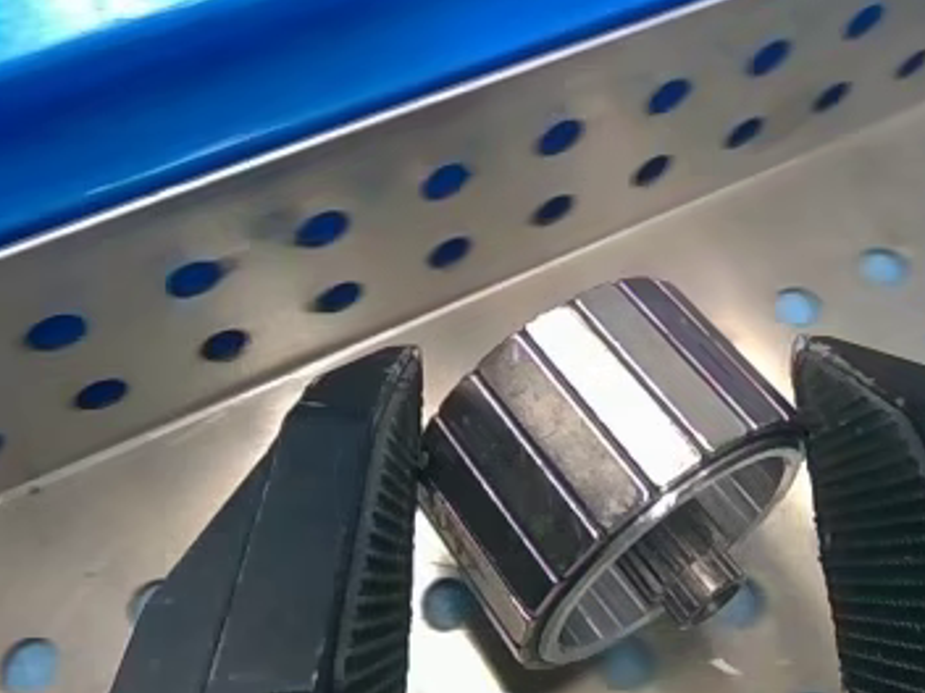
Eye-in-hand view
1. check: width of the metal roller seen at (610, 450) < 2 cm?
nope
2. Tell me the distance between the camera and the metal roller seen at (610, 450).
8.9 cm
